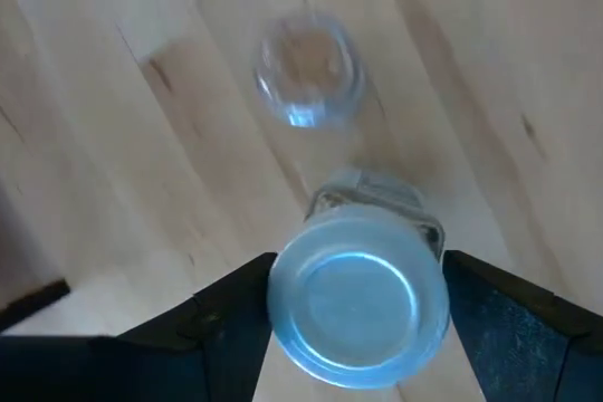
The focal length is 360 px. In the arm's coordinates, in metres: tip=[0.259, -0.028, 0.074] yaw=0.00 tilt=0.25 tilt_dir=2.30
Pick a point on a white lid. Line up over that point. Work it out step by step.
White lid: pixel (359, 302)
Where the gripper would land: (364, 266)
Gap right in the picture ≈ 0.001 m
Gap up in the picture ≈ 0.000 m
Picture right, in the arm's axes = (cos(yaw), sin(yaw)) = (cos(0.00), sin(0.00)) = (1.000, 0.000)
Picture up, in the arm's axes = (-sin(yaw), cos(yaw)) = (0.000, 1.000)
Move = gap right × picture right + gap up × picture up = 0.001 × (1.000, 0.000) + 0.000 × (0.000, 1.000) = (0.001, 0.000) m
New position = tip + move = (0.259, -0.028) + (0.001, 0.000) = (0.260, -0.028) m
Distance to move = √(0.001² + 0.000²) = 0.001 m
Lined up before moving (within 0.02 m)? 0.001 < 0.02, so yes
